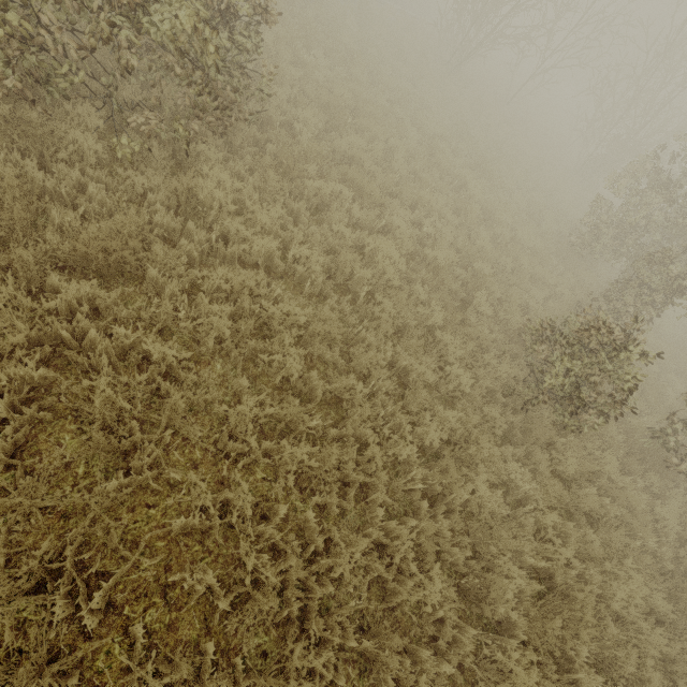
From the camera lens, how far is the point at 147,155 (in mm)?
4992

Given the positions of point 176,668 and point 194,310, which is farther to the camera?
point 194,310

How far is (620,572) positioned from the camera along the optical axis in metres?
5.02

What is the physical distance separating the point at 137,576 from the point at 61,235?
367cm

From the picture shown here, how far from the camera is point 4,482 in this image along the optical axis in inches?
112

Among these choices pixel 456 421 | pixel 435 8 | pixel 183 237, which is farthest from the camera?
pixel 435 8

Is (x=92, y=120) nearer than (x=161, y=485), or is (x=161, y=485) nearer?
(x=161, y=485)

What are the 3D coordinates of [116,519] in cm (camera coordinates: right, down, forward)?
(-202, 156, 305)

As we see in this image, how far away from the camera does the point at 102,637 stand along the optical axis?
8.73 feet

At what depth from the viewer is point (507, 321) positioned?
7586 millimetres

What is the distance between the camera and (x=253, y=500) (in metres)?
3.54

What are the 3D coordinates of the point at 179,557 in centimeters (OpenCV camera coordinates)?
(-149, 195, 313)

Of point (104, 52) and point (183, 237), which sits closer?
point (183, 237)

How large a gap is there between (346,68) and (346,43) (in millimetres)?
1629

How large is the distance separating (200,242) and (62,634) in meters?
4.23

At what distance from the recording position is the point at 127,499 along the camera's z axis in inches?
121

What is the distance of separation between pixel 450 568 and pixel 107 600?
145 inches

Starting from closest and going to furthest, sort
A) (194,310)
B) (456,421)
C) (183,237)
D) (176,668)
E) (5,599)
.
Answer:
(5,599) < (176,668) < (194,310) < (183,237) < (456,421)

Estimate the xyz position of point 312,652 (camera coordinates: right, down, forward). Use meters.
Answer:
(-0.26, 2.60, 2.90)

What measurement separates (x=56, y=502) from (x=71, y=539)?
1.05ft

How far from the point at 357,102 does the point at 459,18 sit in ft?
38.0

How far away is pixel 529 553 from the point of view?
459cm

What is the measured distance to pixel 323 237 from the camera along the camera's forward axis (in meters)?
6.04
